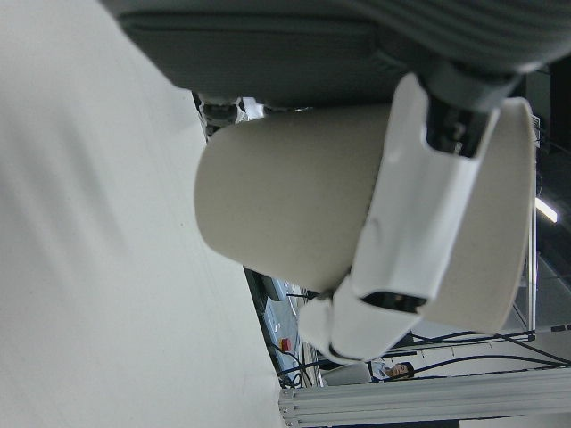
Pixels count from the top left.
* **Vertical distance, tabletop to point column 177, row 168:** 0.0 cm
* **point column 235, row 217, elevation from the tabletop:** 16.7 cm
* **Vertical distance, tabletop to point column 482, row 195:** 23.2 cm
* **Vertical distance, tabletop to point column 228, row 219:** 16.5 cm
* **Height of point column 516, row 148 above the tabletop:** 24.1 cm
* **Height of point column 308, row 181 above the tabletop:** 19.2 cm
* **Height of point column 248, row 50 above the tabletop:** 18.8 cm
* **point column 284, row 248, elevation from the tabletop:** 18.2 cm
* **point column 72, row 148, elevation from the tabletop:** 0.0 cm
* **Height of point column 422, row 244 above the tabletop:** 21.6 cm
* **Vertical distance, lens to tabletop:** 20.8 cm
